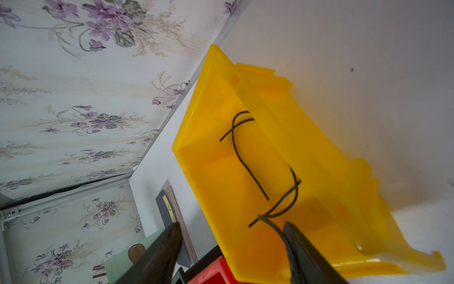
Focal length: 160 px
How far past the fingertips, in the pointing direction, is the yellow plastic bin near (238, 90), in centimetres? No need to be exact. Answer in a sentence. I'd say 4 centimetres.
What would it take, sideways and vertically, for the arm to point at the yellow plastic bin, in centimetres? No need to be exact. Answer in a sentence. Move the gripper 1 centimetre to the right and 7 centimetres up.
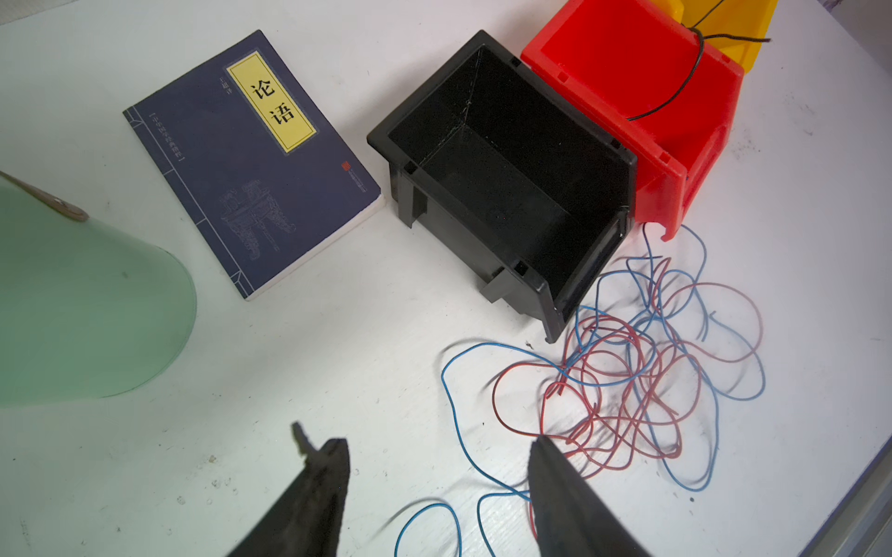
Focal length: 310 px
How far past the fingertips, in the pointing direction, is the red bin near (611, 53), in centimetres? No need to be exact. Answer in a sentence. I'd say 29 centimetres.
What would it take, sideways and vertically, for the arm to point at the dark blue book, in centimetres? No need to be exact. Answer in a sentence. Move the gripper 14 centimetres to the left and 4 centimetres up.
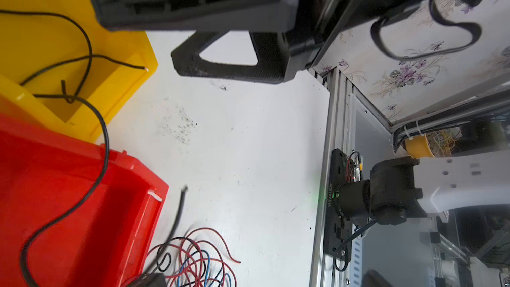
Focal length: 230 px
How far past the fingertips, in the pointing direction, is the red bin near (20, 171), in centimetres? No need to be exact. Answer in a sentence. I'd say 10 centimetres.
